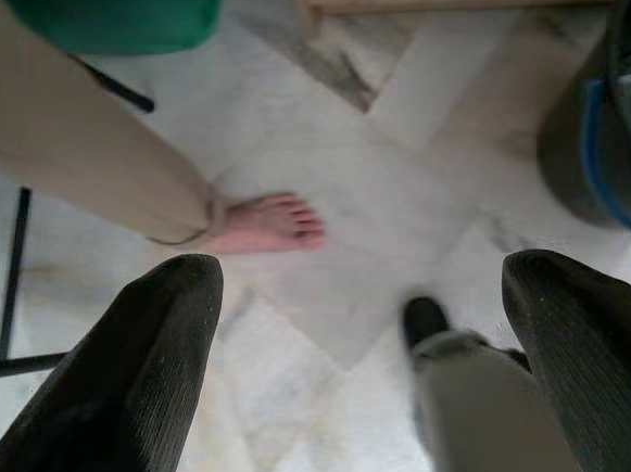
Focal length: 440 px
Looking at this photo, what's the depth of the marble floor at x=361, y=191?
About 68cm
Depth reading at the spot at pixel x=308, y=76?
About 71cm
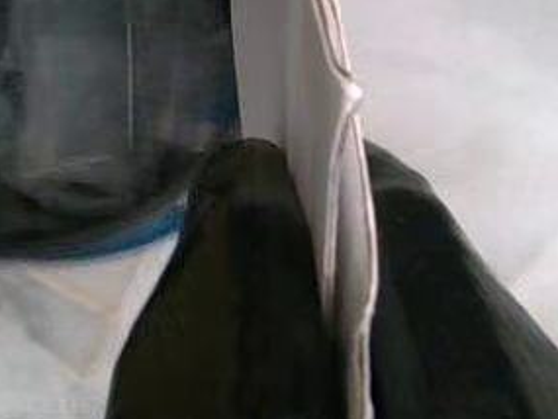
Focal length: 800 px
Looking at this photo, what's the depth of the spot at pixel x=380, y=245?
About 7cm
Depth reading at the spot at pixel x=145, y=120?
About 63cm
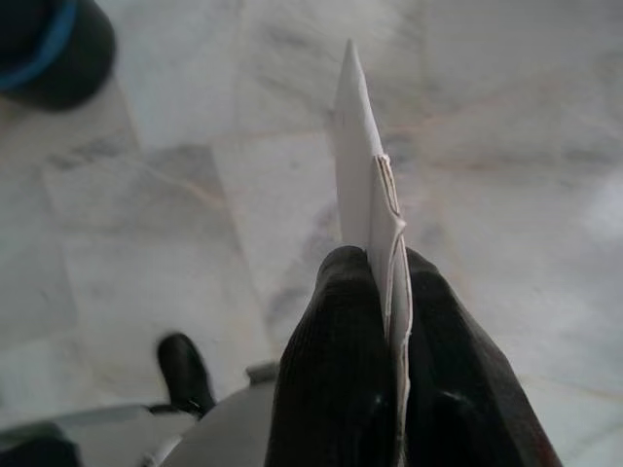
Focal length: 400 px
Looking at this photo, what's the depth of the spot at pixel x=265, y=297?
About 66cm
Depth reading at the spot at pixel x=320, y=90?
About 67cm
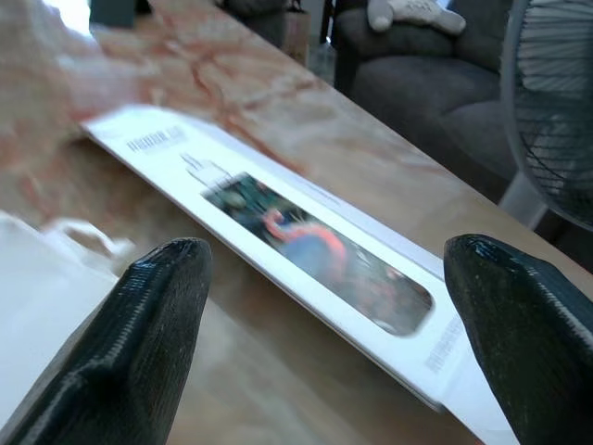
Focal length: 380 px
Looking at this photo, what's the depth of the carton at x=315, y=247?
About 20cm
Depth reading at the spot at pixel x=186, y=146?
About 26cm
